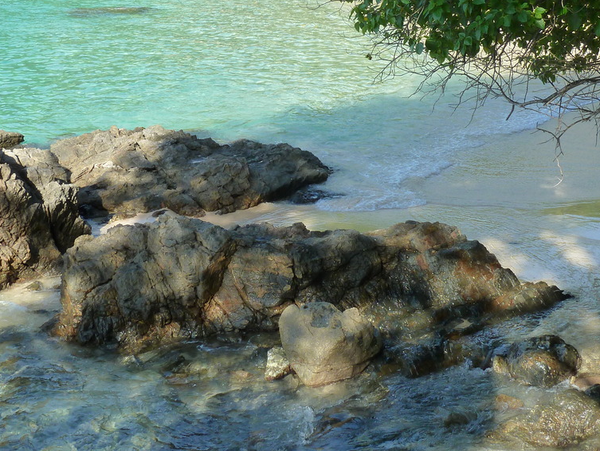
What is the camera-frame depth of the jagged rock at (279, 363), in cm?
553.9
